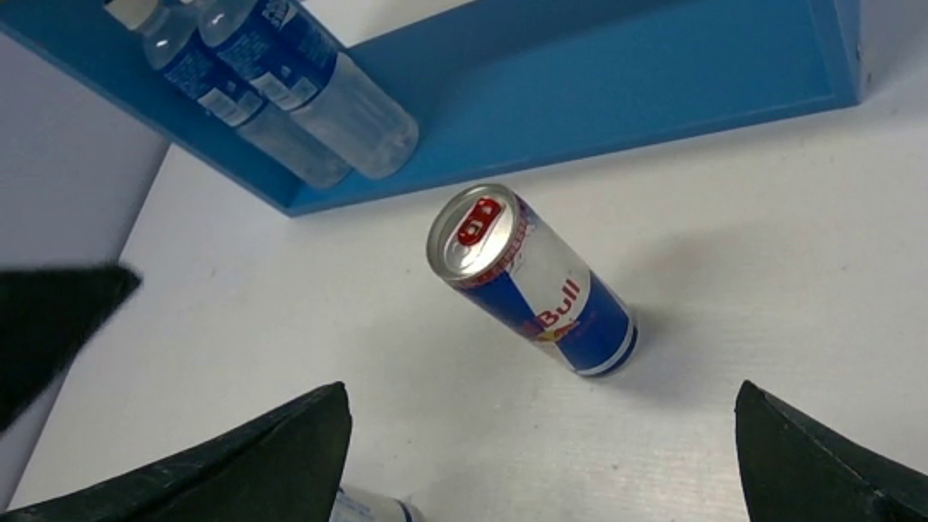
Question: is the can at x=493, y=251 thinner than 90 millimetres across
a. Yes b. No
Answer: a. Yes

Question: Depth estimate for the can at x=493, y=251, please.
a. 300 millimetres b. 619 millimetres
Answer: a. 300 millimetres

